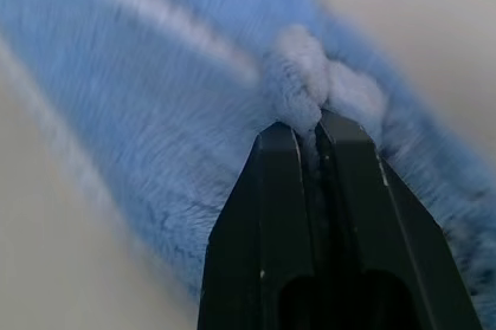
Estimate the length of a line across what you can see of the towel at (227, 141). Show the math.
Physical span ≈ 6.8 cm
Edges: (135, 239), (343, 19)
Apparent span = sqrt((343 - 135)^2 + (239 - 19)^2) = 303 px
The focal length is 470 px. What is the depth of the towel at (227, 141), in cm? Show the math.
Distance from the camera = focal length * physical span / apparent span = 470 * 6.8 / 303 = 10.5 cm
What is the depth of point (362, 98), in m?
0.097
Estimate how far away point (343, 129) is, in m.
0.081
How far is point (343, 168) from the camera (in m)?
0.070
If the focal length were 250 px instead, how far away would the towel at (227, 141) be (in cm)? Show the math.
Distance from the camera = focal length * physical span / apparent span = 250 * 6.8 / 303 = 5.6 cm
